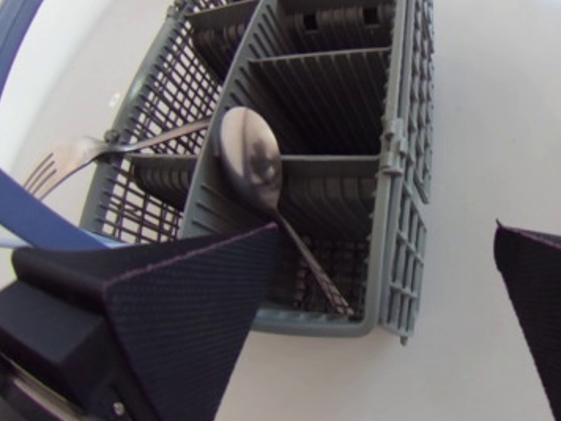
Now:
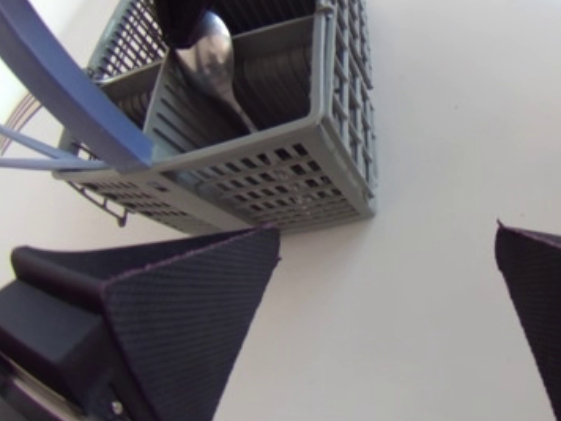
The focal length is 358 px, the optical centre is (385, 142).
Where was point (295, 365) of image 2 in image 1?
[360, 394]
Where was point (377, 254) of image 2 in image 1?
[442, 286]
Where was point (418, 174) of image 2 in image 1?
[479, 206]
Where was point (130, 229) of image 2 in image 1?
hidden
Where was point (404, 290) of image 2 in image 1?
[469, 320]
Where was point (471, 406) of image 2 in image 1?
out of view
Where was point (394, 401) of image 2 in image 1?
out of view
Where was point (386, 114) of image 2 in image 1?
[444, 145]
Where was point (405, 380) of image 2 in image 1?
[470, 403]
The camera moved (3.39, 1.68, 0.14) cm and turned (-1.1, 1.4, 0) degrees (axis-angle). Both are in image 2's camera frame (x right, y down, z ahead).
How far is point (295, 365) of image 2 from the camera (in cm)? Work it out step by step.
Match in image 1: (360, 394)
Lens distortion: too large to triangulate
Depth by eye ≈ 17.5 cm
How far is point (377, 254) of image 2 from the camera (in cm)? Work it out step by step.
Match in image 1: (442, 286)
Lens distortion: too large to triangulate
Depth by eye ≈ 20.0 cm
